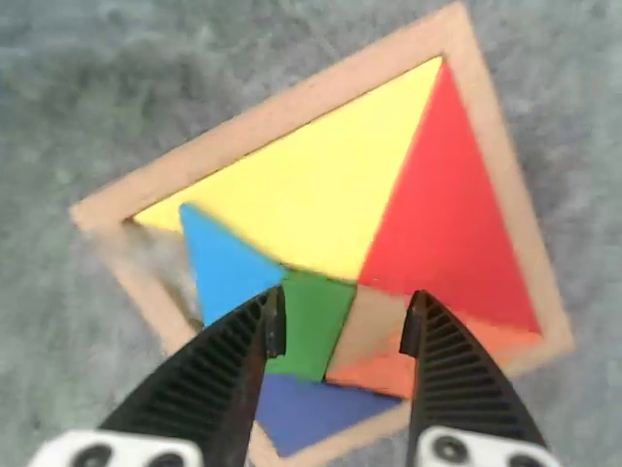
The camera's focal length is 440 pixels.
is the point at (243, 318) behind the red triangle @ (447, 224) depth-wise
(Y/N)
N
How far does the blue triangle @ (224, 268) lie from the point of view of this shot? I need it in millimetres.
135mm
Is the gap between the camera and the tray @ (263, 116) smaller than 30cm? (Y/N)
Y
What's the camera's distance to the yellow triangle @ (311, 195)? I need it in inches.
5in
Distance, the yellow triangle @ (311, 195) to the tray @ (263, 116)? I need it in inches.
1in
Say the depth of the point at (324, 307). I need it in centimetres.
14cm
